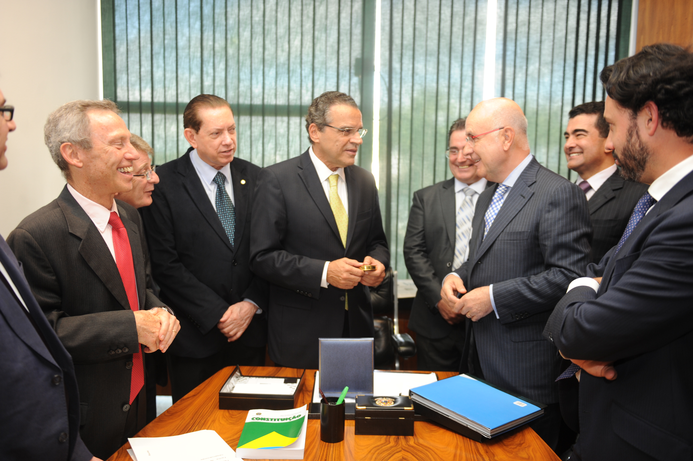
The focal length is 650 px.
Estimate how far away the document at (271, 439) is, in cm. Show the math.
Edges: (242, 432), (306, 432)
Real size ≈ 16.4 cm
Size in the image = 306 − 242 = 64 px
Depth = focal length × real size / size in the image = 650 × 16.4 / 64 = 166.6 cm
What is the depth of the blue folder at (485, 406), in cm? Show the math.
Edges: (410, 390), (544, 411)
Real size ≈ 37.8 cm
Size in the image = √((544 − 410)² + (411 − 390)²) = 136 px
Depth = focal length × real size / size in the image = 650 × 37.8 / 136 = 180.7 cm
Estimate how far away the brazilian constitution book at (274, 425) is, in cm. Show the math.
Edges: (241, 433), (305, 433)
Real size ≈ 16.5 cm
Size in the image = 305 − 241 = 64 px
Depth = focal length × real size / size in the image = 650 × 16.5 / 64 = 167.6 cm
